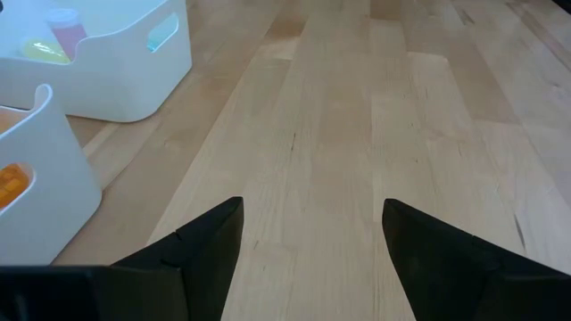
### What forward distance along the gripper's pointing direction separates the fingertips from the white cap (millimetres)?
178 millimetres.

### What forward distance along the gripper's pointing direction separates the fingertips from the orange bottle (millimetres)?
57 millimetres.

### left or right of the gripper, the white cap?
Left.

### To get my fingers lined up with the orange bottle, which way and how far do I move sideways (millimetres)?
Left 171 millimetres.

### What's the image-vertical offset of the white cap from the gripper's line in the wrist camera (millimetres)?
Up 90 millimetres.

